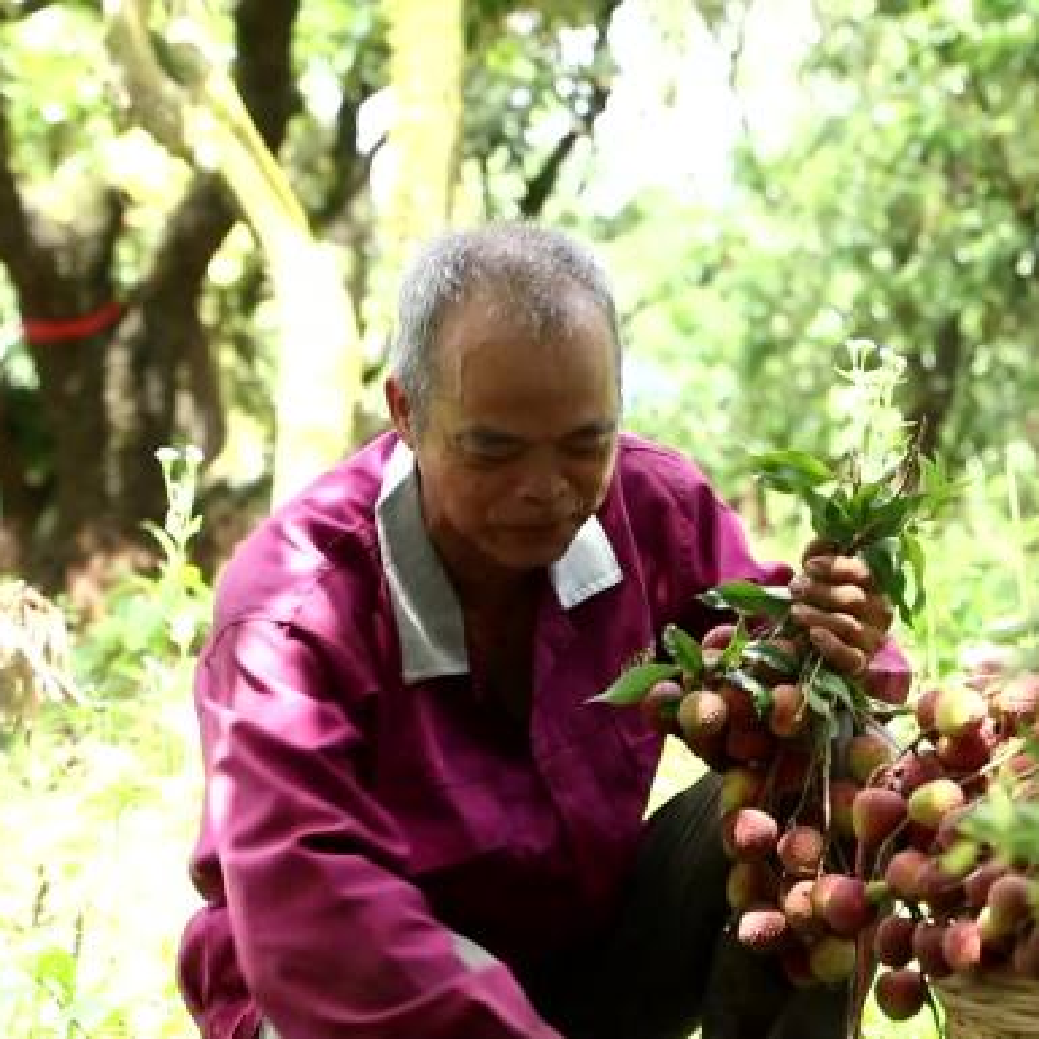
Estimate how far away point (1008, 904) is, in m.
1.960
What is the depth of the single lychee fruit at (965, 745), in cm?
219.9
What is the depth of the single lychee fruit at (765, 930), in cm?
235.2
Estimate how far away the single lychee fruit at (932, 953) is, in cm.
208.6
